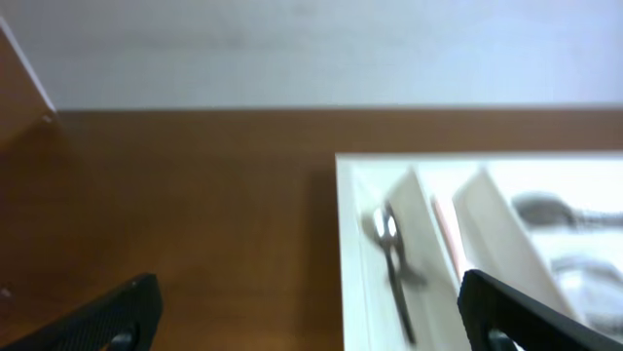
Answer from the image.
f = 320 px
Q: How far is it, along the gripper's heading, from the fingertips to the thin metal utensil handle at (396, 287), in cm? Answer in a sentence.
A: The thin metal utensil handle at (396, 287) lies ahead of the gripper tips, along the gripper axis, by 15.6 centimetres.
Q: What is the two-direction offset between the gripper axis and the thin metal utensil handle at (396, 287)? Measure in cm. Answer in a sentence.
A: The in-plane displacement from the gripper axis to the thin metal utensil handle at (396, 287) amounts to 8.1 centimetres right and 15.8 centimetres down.
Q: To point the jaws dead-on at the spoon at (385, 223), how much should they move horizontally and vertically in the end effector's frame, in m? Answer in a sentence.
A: The in-plane displacement from the gripper axis to the spoon at (385, 223) amounts to 0.082 metres right and 0.133 metres down.
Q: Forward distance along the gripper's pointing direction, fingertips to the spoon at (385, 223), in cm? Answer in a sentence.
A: Measured along the approach axis, the fingertips are short of the spoon at (385, 223) by 22.6 centimetres.
